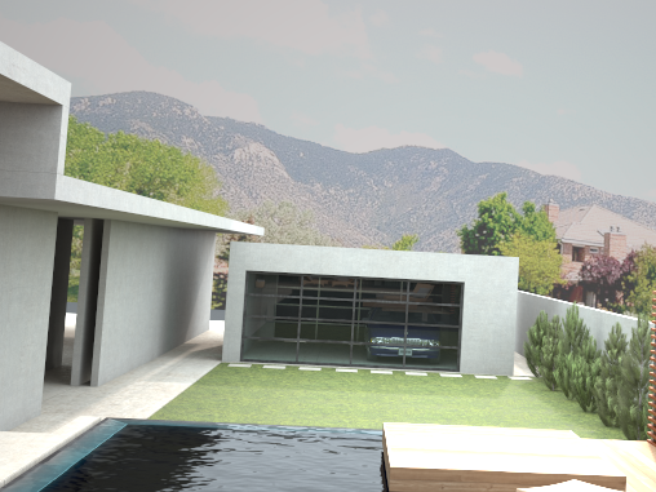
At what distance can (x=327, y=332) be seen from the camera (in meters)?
27.2

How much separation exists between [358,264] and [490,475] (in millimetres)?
17410

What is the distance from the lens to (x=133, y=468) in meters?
10.6

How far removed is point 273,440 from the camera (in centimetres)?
1229

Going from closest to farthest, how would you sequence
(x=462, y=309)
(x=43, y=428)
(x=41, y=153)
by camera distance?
(x=41, y=153), (x=43, y=428), (x=462, y=309)

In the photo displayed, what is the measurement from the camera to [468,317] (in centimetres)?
2695

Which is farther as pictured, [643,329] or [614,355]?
[614,355]

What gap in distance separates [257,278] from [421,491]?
58.2ft

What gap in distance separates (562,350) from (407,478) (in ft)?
43.6

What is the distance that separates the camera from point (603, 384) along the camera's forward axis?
18921mm

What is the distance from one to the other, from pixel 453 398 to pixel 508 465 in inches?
472

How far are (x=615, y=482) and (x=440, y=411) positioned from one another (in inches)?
404

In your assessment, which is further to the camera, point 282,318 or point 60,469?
point 282,318

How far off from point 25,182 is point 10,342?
482cm

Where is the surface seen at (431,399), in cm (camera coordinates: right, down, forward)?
(196, 286, 2152)

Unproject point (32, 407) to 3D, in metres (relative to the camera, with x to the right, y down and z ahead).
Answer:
(-4.14, 2.26, 16.96)

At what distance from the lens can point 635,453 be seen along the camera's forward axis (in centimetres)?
1230

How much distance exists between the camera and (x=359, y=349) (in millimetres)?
27148

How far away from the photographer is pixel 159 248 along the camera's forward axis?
26.5 meters

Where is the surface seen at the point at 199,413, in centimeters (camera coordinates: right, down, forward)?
(-196, 259, 1832)

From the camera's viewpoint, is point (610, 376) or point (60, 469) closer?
point (60, 469)

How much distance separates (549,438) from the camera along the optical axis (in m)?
11.6

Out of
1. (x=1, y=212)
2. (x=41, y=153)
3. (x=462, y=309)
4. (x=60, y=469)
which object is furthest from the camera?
(x=462, y=309)
